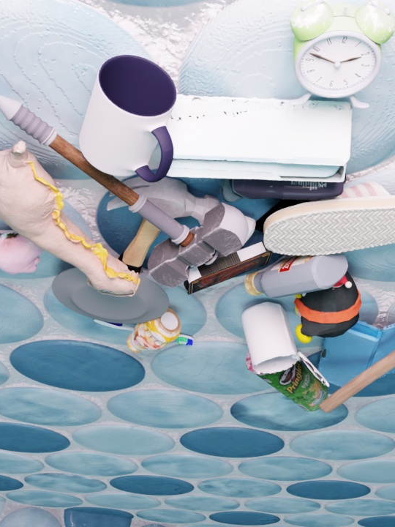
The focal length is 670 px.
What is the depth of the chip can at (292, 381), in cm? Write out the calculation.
Edge pixels: (247, 355), (319, 408)
Actual size parallel to the image plane ≈ 17.0 cm
Size in the image = √((319 - 247)² + (408 - 355)²) = 89 px
Distance = focal length × actual size / size in the image = 670 × 17.0 / 89 = 128.0 cm
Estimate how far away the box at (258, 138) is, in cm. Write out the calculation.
Edge pixels: (169, 134), (351, 140)
Actual size parallel to the image plane ≈ 19.6 cm
Size in the image = √((351 - 169)² + (140 - 134)²) = 182 px
Distance = focal length × actual size / size in the image = 670 × 19.6 / 182 = 72.2 cm
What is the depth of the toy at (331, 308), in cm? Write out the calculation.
Edge pixels: (296, 328), (361, 296)
Actual size parallel to the image plane ≈ 10.6 cm
Size in the image = √((361 - 296)² + (328 - 296)²) = 72 px
Distance = focal length × actual size / size in the image = 670 × 10.6 / 72 = 98.6 cm
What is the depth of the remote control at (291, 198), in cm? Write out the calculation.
Edge pixels: (243, 194), (343, 190)
Actual size parallel to the image plane ≈ 12.7 cm
Size in the image = √((343 - 243)² + (194 - 190)²) = 100 px
Distance = focal length × actual size / size in the image = 670 × 12.7 / 100 = 85.1 cm
